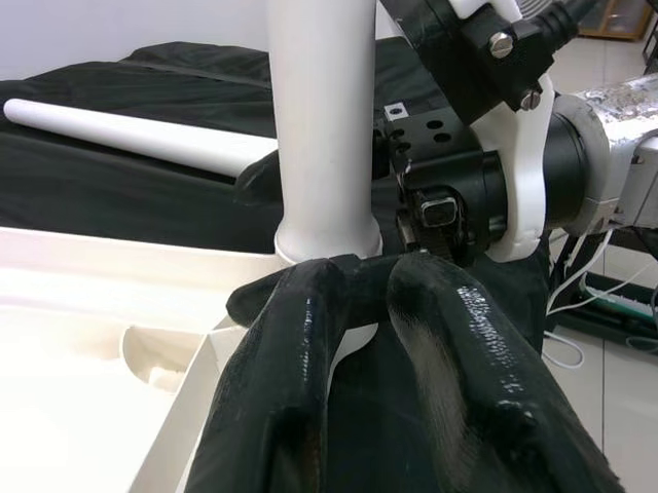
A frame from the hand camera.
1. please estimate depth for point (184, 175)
Point (184, 175) sits about 38.8 cm away.
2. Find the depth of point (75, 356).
The camera is 20.7 cm from point (75, 356).
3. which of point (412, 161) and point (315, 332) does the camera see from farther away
Point (412, 161) is the more distant one.
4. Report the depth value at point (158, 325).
Somewhere near 20.8 cm.
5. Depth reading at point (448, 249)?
Looks like 15.9 cm.
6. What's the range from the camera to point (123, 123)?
It's about 43.9 cm away.
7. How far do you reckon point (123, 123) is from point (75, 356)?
They're about 31.4 cm apart.
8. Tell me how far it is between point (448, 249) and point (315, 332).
Just about 10.4 cm.
